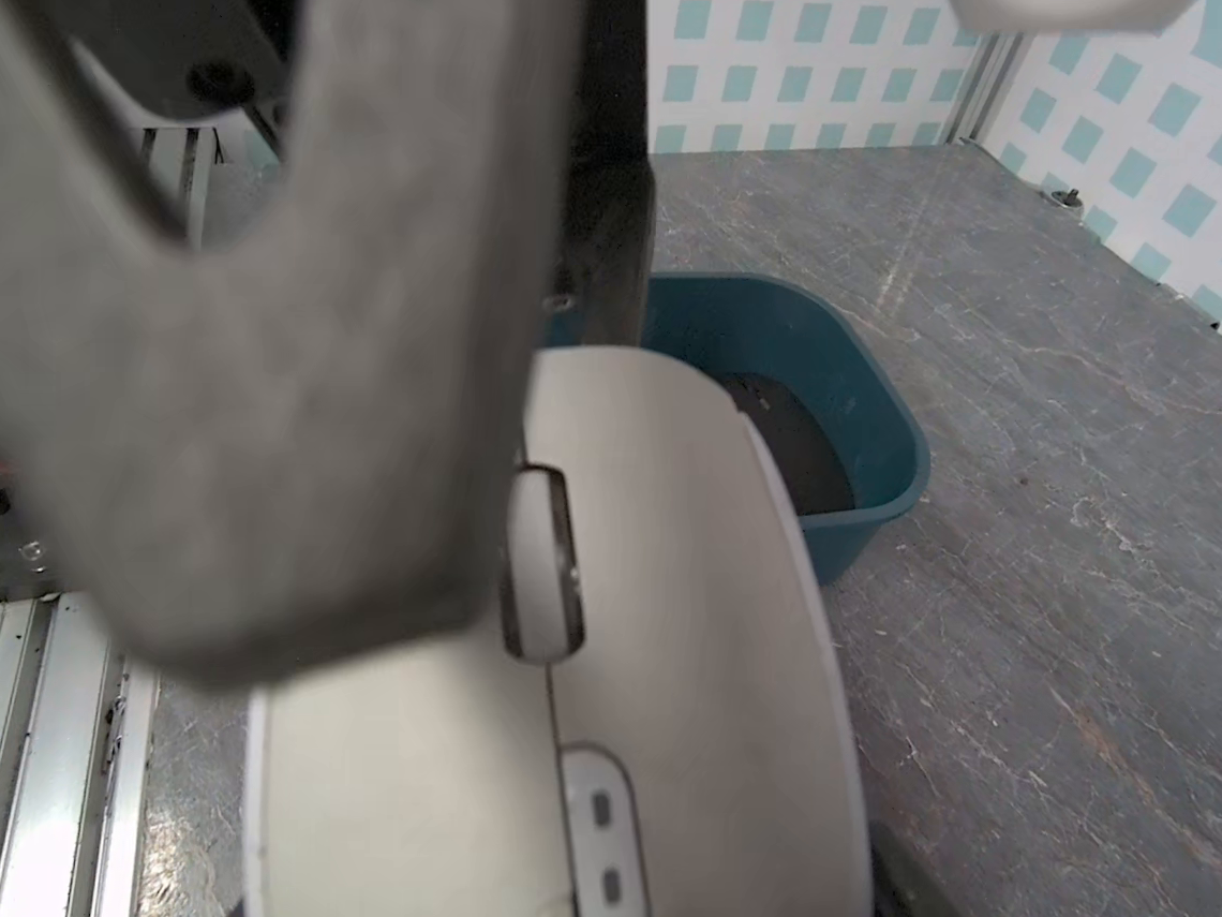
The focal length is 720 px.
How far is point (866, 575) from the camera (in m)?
0.359
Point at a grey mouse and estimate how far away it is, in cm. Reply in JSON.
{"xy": [554, 804], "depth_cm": 6.8}
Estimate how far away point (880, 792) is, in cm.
28.7
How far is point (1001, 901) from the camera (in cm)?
26.5
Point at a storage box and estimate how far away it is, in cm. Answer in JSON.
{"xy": [790, 349], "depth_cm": 41.5}
